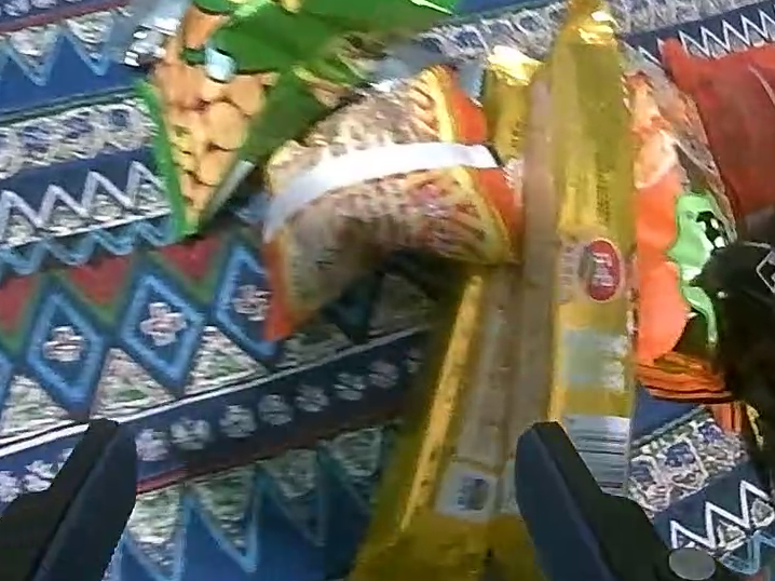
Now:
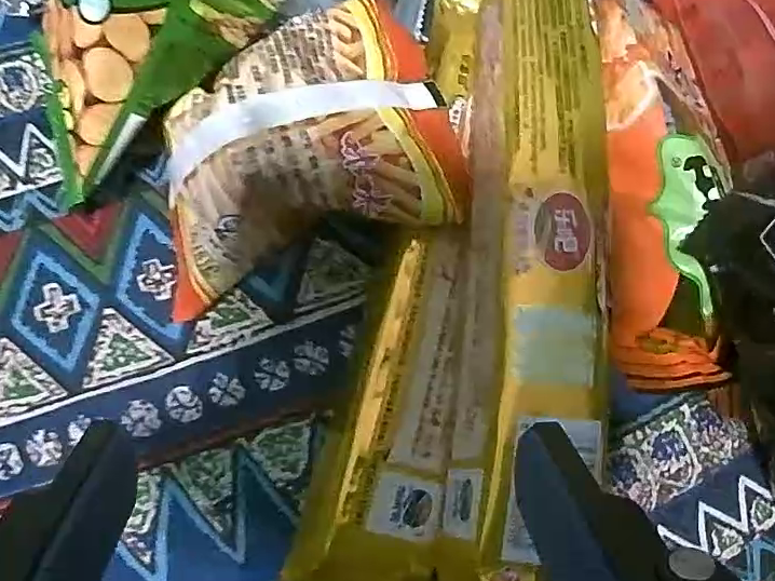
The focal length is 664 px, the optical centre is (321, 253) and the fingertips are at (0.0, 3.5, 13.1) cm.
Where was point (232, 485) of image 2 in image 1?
[315, 480]
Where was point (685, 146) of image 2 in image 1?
[697, 202]
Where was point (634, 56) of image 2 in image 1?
[657, 126]
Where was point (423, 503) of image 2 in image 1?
[483, 490]
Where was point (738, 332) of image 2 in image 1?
[739, 354]
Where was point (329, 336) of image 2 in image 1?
[398, 355]
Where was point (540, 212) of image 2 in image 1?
[582, 254]
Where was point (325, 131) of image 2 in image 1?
[411, 183]
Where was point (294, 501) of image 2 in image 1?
[367, 494]
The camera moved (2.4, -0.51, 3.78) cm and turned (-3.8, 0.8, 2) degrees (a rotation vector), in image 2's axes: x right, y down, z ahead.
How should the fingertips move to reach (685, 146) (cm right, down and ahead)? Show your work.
Same point in image 1: (697, 202)
Lens distortion: too large to triangulate
Depth ~ 17.9 cm
Right of the camera ~ 11.1 cm
Down from the camera ~ -3.3 cm
Offset = (right, down, depth) - fingertips = (11.1, -3.3, 17.9) - (0.0, 3.5, 13.1) = (11.1, -6.8, 4.8) cm
If I closed now, would that point be between the fingertips? no
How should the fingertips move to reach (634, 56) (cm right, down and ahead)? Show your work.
Same point in image 1: (657, 126)
Lens distortion: too large to triangulate
Depth ~ 18.9 cm
Right of the camera ~ 10.0 cm
Down from the camera ~ -6.3 cm
Offset = (right, down, depth) - fingertips = (10.0, -6.3, 18.9) - (0.0, 3.5, 13.1) = (10.0, -9.8, 5.8) cm
If I closed now, would that point be between the fingertips? no
